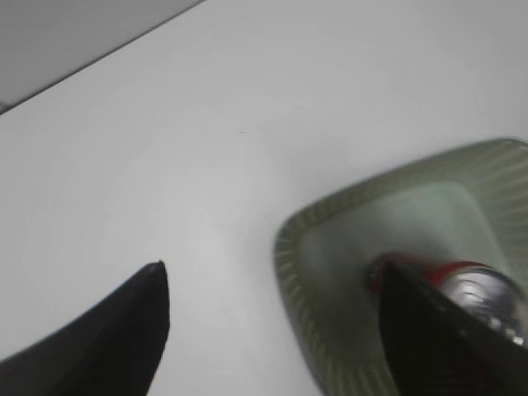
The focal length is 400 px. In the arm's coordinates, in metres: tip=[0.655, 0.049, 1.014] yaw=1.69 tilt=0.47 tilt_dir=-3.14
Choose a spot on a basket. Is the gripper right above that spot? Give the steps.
Basket: at (329, 247)
Going straight down, the gripper lands at: (253, 252)
Gap right in the image ≈ 0.067 m
Gap up in the image ≈ 0.006 m
Image right, in the arm's axes = (cos(yaw), sin(yaw)) = (cos(1.69), sin(1.69)) = (-0.119, 0.993)
Image up, in the arm's axes = (-sin(yaw), cos(yaw)) = (-0.993, -0.119)
Move = gap right × image right + gap up × image up = 0.067 × (-0.119, 0.993) + 0.006 × (-0.993, -0.119) = (-0.014, 0.066) m
New position = tip + move = (0.655, 0.049) + (-0.014, 0.066) = (0.641, 0.115) m
Distance to move = √((-0.014)² + 0.066²) = 0.067 m
Lined up (within 0.02 m)? 0.067 ≥ 0.02, so no
